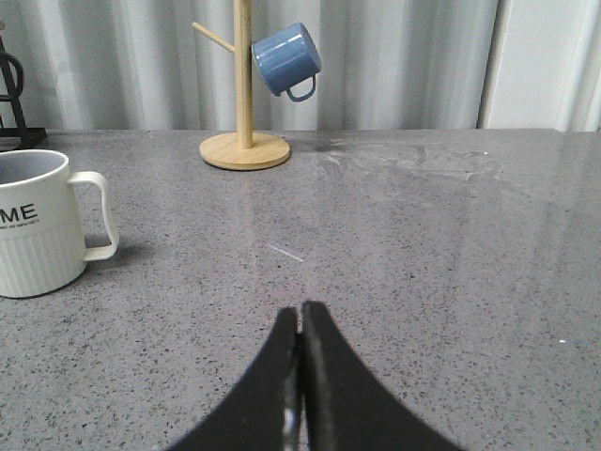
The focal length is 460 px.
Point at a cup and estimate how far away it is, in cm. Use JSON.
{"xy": [44, 254], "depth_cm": 34.4}
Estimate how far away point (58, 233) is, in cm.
34.8
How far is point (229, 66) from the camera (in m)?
0.729
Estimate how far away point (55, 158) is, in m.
0.366
